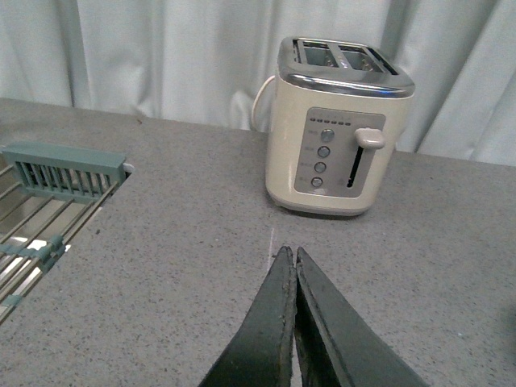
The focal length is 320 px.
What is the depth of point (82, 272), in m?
0.336
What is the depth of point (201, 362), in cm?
26.8
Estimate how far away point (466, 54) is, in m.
0.519
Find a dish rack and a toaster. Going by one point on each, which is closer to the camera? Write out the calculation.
Dish rack: at (58, 185), depth ≈ 55.4 cm
Toaster: at (341, 104), depth ≈ 33.5 cm
Comparison: 33.5 < 55.4
Answer: toaster
